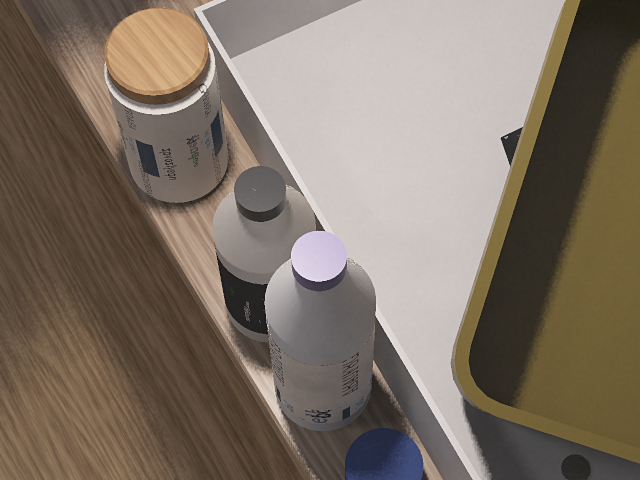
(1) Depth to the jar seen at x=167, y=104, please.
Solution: Roughly 35.1 inches
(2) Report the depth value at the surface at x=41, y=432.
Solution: Roughly 63.2 inches
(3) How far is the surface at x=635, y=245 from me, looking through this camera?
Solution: Roughly 35.6 inches
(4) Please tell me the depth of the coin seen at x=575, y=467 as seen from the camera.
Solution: Roughly 36.0 inches
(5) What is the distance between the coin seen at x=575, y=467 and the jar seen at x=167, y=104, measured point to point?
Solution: Roughly 13.6 inches
